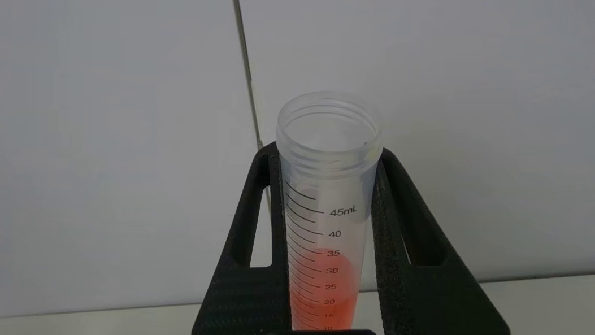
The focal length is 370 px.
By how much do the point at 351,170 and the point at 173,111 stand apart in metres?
0.22

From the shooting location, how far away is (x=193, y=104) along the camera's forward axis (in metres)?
0.28

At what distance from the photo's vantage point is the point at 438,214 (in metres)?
0.36

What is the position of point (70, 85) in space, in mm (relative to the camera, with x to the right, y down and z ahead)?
(-171, -62, 272)

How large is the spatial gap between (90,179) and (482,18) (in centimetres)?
34.3

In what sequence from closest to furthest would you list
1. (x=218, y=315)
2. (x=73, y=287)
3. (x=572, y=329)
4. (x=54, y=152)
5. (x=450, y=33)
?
(x=218, y=315) < (x=450, y=33) < (x=54, y=152) < (x=572, y=329) < (x=73, y=287)

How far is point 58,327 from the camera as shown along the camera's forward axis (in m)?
0.42

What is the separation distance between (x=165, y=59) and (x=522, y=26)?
0.849ft

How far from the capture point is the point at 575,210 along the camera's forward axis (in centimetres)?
35.7

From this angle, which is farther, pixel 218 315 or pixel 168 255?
pixel 168 255

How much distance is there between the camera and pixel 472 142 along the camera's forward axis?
1.018 feet

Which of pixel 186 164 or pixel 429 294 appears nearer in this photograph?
pixel 429 294

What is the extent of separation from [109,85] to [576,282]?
0.49 meters

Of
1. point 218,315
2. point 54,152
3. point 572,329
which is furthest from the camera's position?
point 572,329

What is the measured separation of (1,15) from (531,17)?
1.206 feet

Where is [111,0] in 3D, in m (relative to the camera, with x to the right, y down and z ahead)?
(-0.124, -0.112, 0.241)

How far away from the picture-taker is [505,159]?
32.2cm

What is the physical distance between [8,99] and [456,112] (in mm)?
351

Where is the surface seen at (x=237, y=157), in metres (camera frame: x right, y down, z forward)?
(-0.052, -0.009, 0.313)

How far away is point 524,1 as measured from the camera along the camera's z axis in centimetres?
25.0

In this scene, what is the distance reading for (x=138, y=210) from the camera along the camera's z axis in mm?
345

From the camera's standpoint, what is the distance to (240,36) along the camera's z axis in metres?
0.26

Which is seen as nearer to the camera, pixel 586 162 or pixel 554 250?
pixel 586 162
